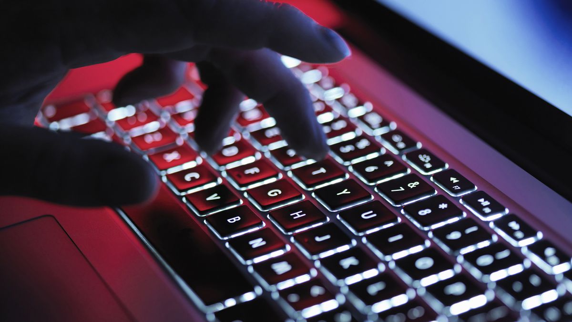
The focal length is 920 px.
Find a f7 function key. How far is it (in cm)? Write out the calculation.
Position in the image: (453, 182)
Opposite edges: (432, 176), (475, 190)
Size in the image = sqrt((475 - 432)^2 + (190 - 176)^2) = 45 px
Actual size: about 1.6 cm
Distance = focal length * actual size / size in the image = 920 * 1.6 / 45 = 32.7 cm
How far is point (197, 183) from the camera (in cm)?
32.9
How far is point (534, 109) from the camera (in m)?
0.33
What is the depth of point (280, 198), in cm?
32.2
